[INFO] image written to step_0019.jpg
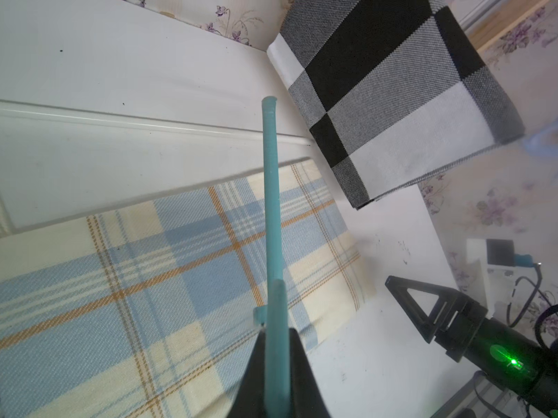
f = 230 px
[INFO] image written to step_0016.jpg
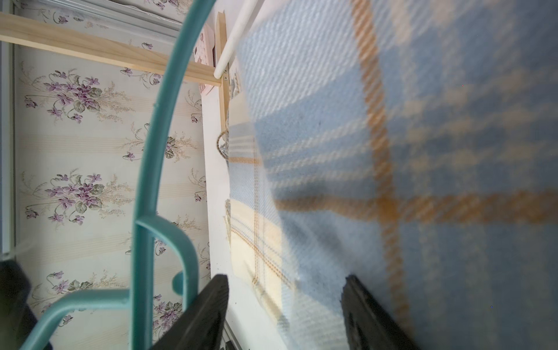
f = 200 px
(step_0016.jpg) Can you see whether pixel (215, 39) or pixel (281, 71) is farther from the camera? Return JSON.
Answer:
{"result": "pixel (215, 39)"}
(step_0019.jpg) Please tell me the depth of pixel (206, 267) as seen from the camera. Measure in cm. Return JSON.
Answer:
{"result_cm": 28.4}
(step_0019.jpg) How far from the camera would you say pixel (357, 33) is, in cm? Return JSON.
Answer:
{"result_cm": 28.0}
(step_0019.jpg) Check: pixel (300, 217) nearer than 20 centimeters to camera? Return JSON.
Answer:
{"result": false}
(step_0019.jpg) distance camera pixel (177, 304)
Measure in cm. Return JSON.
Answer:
{"result_cm": 25.7}
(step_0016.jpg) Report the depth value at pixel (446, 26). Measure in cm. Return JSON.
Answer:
{"result_cm": 6.0}
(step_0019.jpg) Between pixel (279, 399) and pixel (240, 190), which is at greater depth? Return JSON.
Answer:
{"result": "pixel (240, 190)"}
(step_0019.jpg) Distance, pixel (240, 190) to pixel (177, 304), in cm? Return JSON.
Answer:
{"result_cm": 16.3}
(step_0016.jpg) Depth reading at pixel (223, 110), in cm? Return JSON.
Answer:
{"result_cm": 33.7}
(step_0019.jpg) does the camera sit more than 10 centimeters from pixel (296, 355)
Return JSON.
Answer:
{"result": false}
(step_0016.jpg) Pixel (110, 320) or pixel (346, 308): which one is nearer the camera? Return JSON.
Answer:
{"result": "pixel (346, 308)"}
